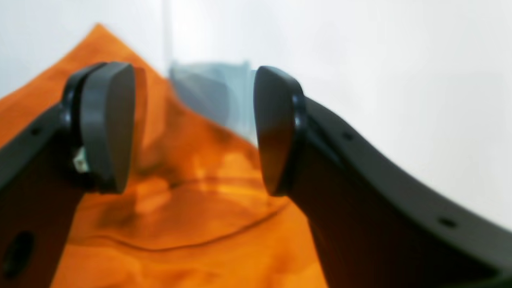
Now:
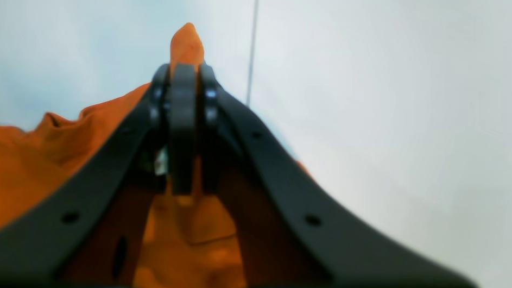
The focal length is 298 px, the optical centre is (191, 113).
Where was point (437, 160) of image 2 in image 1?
[388, 140]
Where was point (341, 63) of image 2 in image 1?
[278, 31]
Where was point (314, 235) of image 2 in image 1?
on the gripper
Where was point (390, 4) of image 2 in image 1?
out of view
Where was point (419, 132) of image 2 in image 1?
[370, 110]
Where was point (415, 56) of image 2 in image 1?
[370, 14]
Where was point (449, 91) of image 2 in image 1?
[407, 58]
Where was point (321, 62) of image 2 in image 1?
[253, 30]
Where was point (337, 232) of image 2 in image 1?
on the gripper
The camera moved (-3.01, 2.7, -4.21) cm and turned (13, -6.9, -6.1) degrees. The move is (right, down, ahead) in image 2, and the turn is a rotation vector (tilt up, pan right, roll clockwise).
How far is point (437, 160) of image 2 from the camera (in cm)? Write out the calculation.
In image 1: (388, 140)
Lens distortion: small
Corrected for the turn = (388, 140) rotated by (-13, 6.9, 6.1) degrees = (450, 244)
Shift in y = 244 − 160 = 84 px
Pixels from centre = 244 − 113 = 131 px
Depth = (focal length × move down − pixels from centre × move ahead) ÷ shift = (298 × 2.7 − 131 × (-4.21)) ÷ 84 = (804.6 − (-551.51)) ÷ 84 = 1356.11 ÷ 84 = 16.1 cm
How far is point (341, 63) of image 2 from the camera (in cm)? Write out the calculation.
In image 1: (278, 31)
Lens distortion: small
Corrected for the turn = (278, 31) rotated by (-13, 6.9, 6.1) degrees = (320, 110)
Shift in y = 110 − 63 = 47 px
Pixels from centre = 110 − 113 = -3 px
Depth = (focal length × move down − pixels from centre × move ahead) ÷ shift = (298 × 2.7 − (-3) × (-4.21)) ÷ 47 = (804.6 − 12.63) ÷ 47 = 791.97 ÷ 47 = 16.9 cm
